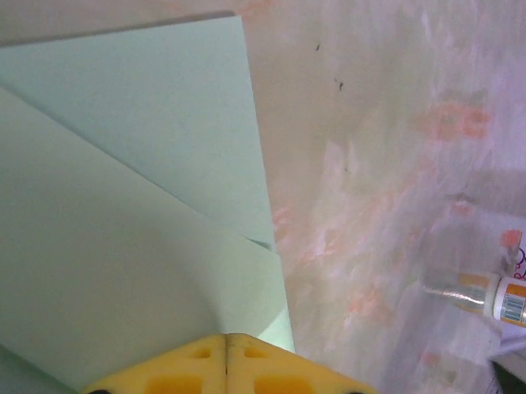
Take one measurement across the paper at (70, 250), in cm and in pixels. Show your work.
Actual size ≈ 3.6 cm
Edge pixels: (10, 349), (122, 166)
Size in the image = √((122 - 10)² + (349 - 166)²) = 215 px
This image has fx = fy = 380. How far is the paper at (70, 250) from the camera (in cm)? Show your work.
Distance from the camera = focal length · actual size / size in the image = 380 · 3.6 / 215 = 6.4 cm
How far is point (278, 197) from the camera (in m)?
0.103
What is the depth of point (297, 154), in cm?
10.6
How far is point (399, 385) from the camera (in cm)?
21.2
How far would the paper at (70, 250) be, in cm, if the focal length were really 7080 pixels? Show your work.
Distance from the camera = focal length · actual size / size in the image = 7080 · 3.6 / 215 = 118.5 cm
